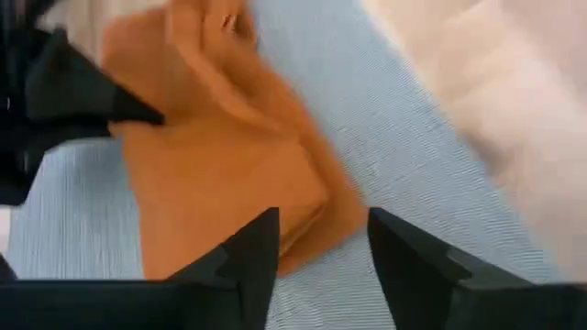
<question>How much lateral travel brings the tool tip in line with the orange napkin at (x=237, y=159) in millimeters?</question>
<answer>left by 43 mm</answer>
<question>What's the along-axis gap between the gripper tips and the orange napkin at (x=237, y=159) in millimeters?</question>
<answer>61 mm</answer>
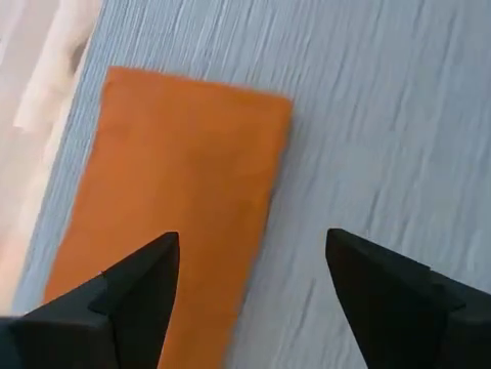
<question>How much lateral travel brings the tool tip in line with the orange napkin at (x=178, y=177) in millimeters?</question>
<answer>left by 37 mm</answer>
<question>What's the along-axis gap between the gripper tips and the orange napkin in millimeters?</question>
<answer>86 mm</answer>
